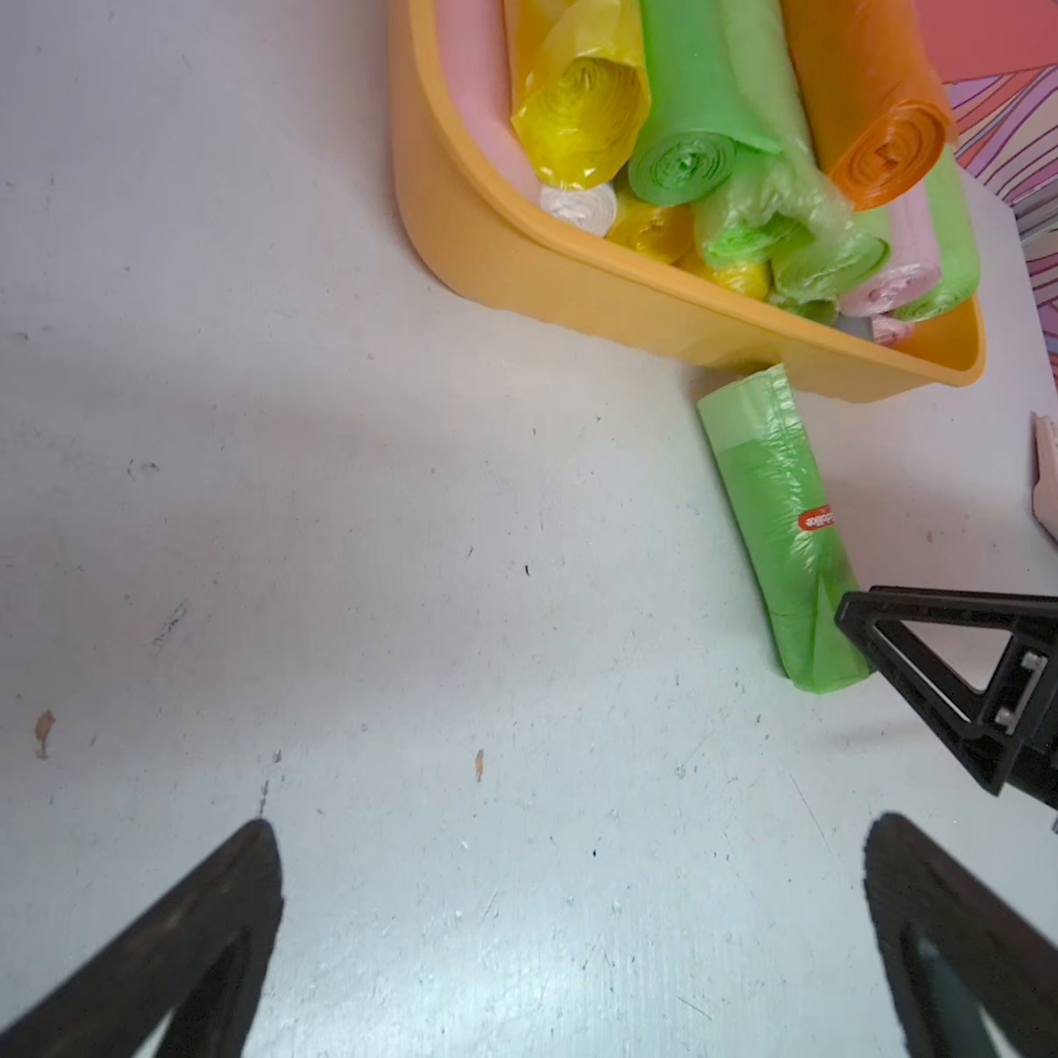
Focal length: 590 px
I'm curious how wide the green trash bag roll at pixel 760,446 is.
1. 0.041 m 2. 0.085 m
1.
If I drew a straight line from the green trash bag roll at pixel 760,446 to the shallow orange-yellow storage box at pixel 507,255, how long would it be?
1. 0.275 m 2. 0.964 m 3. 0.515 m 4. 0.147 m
4.
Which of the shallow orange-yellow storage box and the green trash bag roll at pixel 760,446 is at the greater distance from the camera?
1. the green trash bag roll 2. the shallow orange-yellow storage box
1.
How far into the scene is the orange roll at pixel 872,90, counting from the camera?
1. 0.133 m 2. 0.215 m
2.
